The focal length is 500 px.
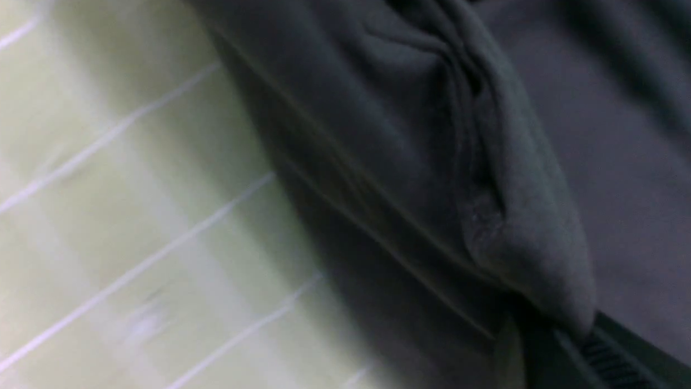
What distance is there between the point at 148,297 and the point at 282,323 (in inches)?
2.21

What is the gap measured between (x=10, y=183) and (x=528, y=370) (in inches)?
7.70

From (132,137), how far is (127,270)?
53 millimetres

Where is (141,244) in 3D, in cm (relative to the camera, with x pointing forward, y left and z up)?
(20.6, 8.2, -2.0)

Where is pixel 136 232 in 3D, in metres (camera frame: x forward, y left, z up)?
(0.205, 0.084, -0.015)

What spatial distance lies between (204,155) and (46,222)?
0.06 meters

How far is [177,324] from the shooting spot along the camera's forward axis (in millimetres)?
210

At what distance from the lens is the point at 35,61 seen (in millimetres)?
194

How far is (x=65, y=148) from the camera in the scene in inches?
7.76

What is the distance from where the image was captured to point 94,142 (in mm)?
199

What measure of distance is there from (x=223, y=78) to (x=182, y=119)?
2.4 centimetres

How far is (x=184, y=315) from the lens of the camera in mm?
210

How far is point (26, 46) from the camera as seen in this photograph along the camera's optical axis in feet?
0.63

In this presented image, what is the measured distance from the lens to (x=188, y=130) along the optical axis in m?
0.21

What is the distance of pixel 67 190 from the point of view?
7.83 inches

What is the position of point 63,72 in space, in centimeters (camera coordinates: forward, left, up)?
(19.6, 10.7, 4.6)

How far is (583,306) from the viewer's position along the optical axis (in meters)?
0.10

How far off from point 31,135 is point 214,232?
0.08m
